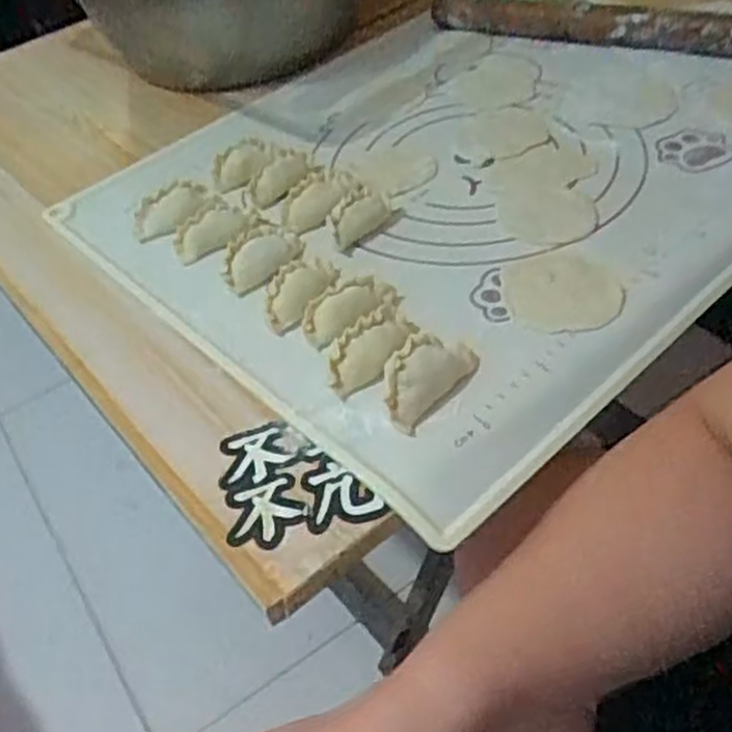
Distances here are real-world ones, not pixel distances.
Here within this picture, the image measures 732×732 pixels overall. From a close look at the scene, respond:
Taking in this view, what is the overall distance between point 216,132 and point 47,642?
73.3 centimetres

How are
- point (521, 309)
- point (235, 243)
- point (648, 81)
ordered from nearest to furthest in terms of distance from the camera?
1. point (521, 309)
2. point (235, 243)
3. point (648, 81)

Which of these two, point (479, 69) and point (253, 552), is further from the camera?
point (479, 69)

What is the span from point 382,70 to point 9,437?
0.78 m

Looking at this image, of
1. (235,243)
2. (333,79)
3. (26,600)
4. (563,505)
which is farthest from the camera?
(26,600)

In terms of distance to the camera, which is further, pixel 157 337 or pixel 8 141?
pixel 8 141

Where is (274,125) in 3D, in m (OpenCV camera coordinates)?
(-0.072, -0.191, 0.638)

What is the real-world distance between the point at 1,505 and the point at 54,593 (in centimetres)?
14.3

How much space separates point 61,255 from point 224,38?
0.26 meters

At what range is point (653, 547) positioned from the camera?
0.35 metres

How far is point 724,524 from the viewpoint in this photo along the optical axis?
1.164 ft

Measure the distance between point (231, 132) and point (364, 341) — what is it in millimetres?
291

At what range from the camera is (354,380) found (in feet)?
1.38

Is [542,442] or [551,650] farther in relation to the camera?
[542,442]

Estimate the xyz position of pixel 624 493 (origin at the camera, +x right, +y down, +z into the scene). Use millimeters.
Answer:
(117, 58, 366)

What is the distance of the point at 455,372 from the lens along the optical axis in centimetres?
41.3

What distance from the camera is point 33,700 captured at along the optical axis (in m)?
1.02

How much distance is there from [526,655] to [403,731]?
2.33 inches

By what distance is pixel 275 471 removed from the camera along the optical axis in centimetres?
39.3

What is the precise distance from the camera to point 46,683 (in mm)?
1020

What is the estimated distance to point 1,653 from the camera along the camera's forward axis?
1.03 m

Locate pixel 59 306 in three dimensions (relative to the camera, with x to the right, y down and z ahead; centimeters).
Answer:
(-18.9, -3.7, 50.0)

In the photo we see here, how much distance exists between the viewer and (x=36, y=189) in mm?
681
